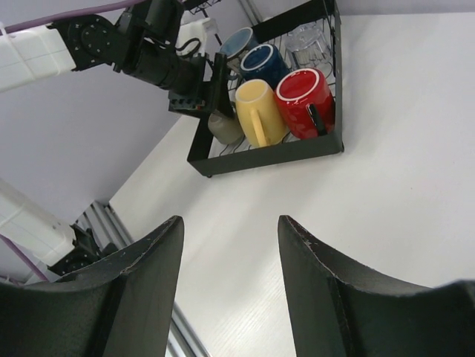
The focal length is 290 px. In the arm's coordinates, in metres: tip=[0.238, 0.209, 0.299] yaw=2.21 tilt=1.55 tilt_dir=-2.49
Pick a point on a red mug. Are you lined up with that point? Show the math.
Red mug: pixel (304, 97)
Where the gripper would land if lowered vertically: (351, 329)
Offset right in the picture ≈ 0.029 m (measured parallel to the ground, though from here the point appears left of the landing spot)
Offset up in the picture ≈ 0.292 m
Picture right, in the arm's axes = (cos(yaw), sin(yaw)) = (cos(2.21), sin(2.21)) = (-0.597, 0.803)
Picture up, in the arm's axes = (-sin(yaw), cos(yaw)) = (-0.803, -0.597)
Move = offset right × picture right + offset up × picture up = 0.029 × (-0.597, 0.803) + 0.292 × (-0.803, -0.597) = (-0.252, -0.151) m
New position = tip + move = (0.238, 0.209) + (-0.252, -0.151) = (-0.014, 0.058) m
Length of the move = √((-0.252)² + (-0.151)²) = 0.294 m
Lined up (within 0.02 m)? 0.294 ≥ 0.02, so no
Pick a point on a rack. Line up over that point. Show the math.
Rack: pixel (206, 163)
Where the gripper would land if lowered vertically: (351, 329)
Offset right in the picture ≈ -0.183 m
Offset up in the picture ≈ 0.293 m
Picture right, in the arm's axes = (cos(yaw), sin(yaw)) = (cos(2.21), sin(2.21)) = (-0.597, 0.803)
Picture up, in the arm's axes = (-sin(yaw), cos(yaw)) = (-0.803, -0.597)
Move = offset right × picture right + offset up × picture up = -0.183 × (-0.597, 0.803) + 0.293 × (-0.803, -0.597) = (-0.126, -0.322) m
New position = tip + move = (0.238, 0.209) + (-0.126, -0.322) = (0.112, -0.113) m
Length of the move = √((-0.126)² + (-0.322)²) = 0.346 m
Lined up before the move (within 0.02 m)? 0.346 ≥ 0.02, so no
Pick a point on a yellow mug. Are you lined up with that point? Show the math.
Yellow mug: pixel (264, 128)
Where the gripper would land if lowered vertically: (351, 329)
Offset right in the picture ≈ -0.053 m
Offset up in the picture ≈ 0.302 m
Picture right, in the arm's axes = (cos(yaw), sin(yaw)) = (cos(2.21), sin(2.21)) = (-0.597, 0.803)
Picture up, in the arm's axes = (-sin(yaw), cos(yaw)) = (-0.803, -0.597)
Move = offset right × picture right + offset up × picture up = -0.053 × (-0.597, 0.803) + 0.302 × (-0.803, -0.597) = (-0.211, -0.223) m
New position = tip + move = (0.238, 0.209) + (-0.211, -0.223) = (0.027, -0.014) m
Length of the move = √((-0.211)² + (-0.223)²) = 0.307 m
Lined up (within 0.02 m)? 0.307 ≥ 0.02, so no
